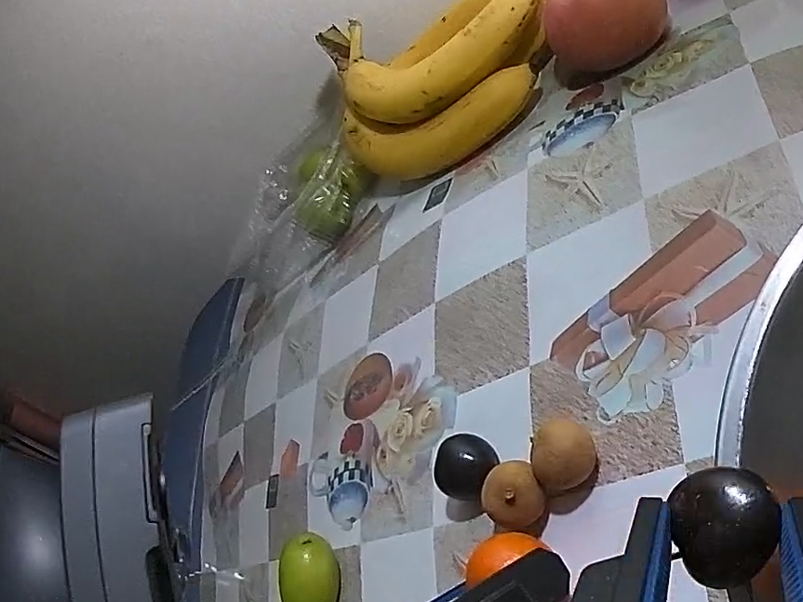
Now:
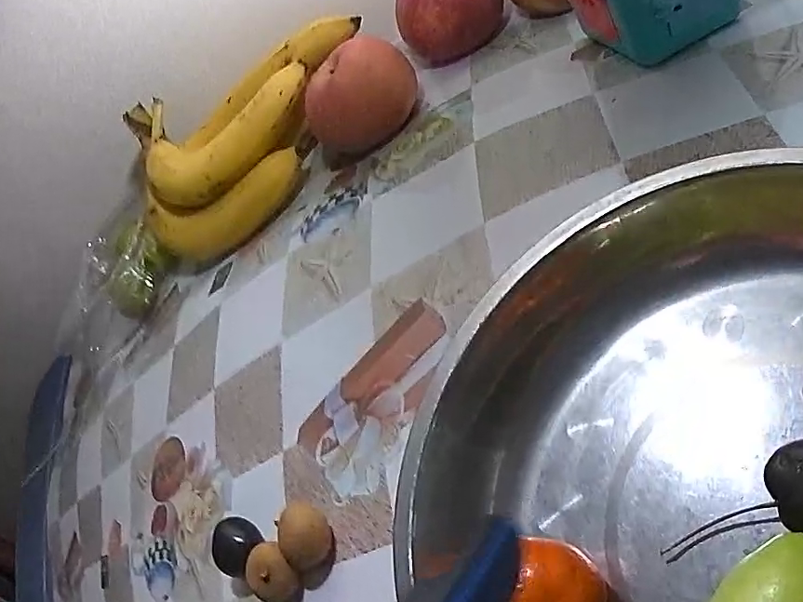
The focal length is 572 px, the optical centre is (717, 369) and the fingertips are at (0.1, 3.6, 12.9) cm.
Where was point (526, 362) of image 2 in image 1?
out of view
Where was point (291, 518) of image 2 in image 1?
[553, 435]
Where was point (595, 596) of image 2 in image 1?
out of view
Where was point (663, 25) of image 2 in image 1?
out of view
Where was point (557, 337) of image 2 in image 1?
out of view
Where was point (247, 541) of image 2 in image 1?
[481, 460]
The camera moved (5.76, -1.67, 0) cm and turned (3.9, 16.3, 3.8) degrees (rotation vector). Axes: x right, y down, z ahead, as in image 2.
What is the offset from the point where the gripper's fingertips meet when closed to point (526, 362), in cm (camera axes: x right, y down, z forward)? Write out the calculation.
Match in image 1: out of view, so can't triangulate
Depth ~ 18.7 cm
Right of the camera ~ -6.5 cm
Down from the camera ~ -0.2 cm
Offset = (right, down, depth) - fingertips = (-6.5, -0.2, 18.7) - (0.1, 3.6, 12.9) = (-6.6, -3.8, 5.8) cm
Between the fingers? no
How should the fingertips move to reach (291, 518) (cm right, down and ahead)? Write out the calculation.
Match in image 1: (553, 435)
Lens distortion: too large to triangulate
Depth ~ 17.2 cm
Right of the camera ~ -16.6 cm
Down from the camera ~ 5.8 cm
Offset = (right, down, depth) - fingertips = (-16.6, 5.8, 17.2) - (0.1, 3.6, 12.9) = (-16.7, 2.2, 4.3) cm
Between the fingers? no
